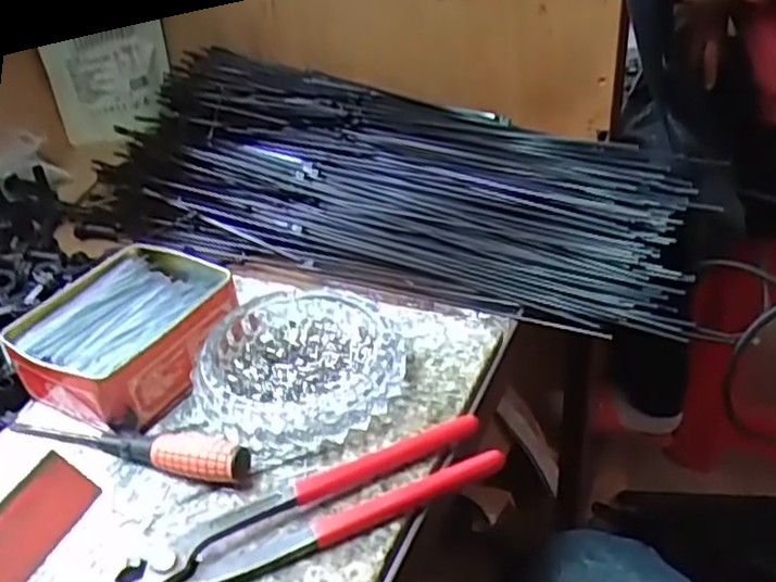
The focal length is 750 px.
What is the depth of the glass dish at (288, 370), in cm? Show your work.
Endpoints: (194, 372), (406, 372)
True span ≈ 12.8 cm
Apparent span = 406 - 194 = 212 px
Depth = focal length * true span / apparent span = 750 * 12.8 / 212 = 45.3 cm
